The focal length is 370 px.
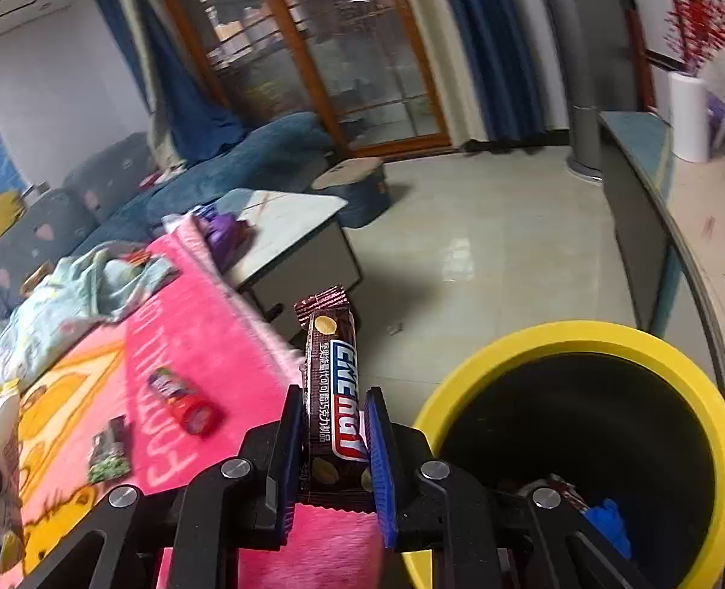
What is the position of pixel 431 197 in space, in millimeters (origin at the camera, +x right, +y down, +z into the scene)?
(330, -460, 1700)

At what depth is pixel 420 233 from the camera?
148.5cm

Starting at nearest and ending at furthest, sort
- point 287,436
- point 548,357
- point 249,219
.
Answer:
point 287,436 < point 548,357 < point 249,219

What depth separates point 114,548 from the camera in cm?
4.4

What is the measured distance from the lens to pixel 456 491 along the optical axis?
0.233 ft

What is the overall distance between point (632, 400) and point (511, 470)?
154mm

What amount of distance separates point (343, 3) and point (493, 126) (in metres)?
1.22

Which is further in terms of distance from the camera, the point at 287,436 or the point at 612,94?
the point at 612,94

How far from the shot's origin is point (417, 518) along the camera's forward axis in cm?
6.7

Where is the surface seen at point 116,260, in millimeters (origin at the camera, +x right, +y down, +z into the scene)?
(-427, -63, 539)

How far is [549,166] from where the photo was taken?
5.230ft

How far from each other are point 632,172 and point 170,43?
2860 millimetres

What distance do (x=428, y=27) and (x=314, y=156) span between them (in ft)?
3.54

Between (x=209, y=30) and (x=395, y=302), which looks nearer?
(x=395, y=302)

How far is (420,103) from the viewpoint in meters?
2.10

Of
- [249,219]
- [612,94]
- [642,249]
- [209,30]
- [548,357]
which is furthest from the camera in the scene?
[209,30]

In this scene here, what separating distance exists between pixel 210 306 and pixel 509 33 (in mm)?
1849

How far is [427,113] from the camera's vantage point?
6.973ft

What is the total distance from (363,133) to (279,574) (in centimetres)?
263.0

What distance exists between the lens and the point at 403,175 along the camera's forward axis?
201.4 cm

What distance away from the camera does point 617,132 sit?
2.423ft

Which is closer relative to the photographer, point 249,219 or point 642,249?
point 642,249

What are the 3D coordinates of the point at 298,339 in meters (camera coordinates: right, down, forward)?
(-0.170, 0.118, 0.964)
